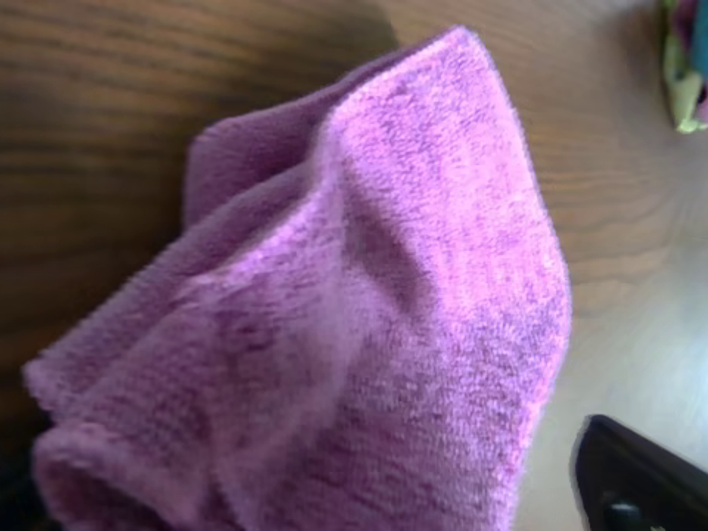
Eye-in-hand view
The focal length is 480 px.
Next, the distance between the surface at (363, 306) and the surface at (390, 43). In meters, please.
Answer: 0.115
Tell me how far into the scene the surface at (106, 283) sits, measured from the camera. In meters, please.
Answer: 0.099
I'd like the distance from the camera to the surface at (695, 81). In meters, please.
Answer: 0.490
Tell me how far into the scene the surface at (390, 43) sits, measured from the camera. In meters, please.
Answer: 0.177
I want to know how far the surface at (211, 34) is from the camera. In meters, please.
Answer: 0.123
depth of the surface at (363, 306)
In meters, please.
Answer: 0.108
